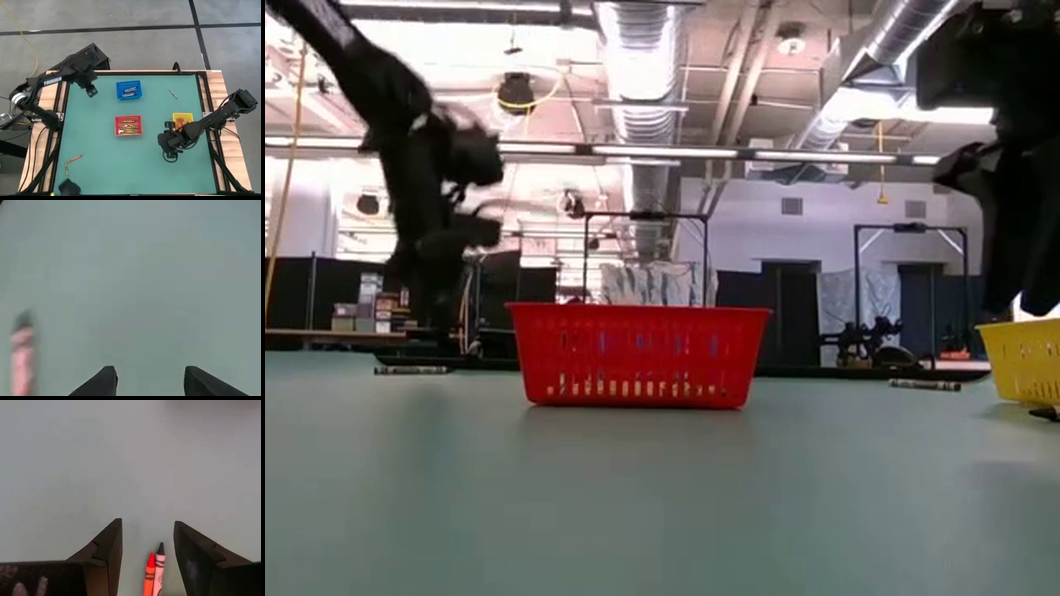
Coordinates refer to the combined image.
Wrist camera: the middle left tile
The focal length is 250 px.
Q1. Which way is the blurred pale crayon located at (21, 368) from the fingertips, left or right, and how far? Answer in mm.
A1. left 81 mm

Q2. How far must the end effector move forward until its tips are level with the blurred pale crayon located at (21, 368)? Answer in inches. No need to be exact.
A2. roughly 2 in

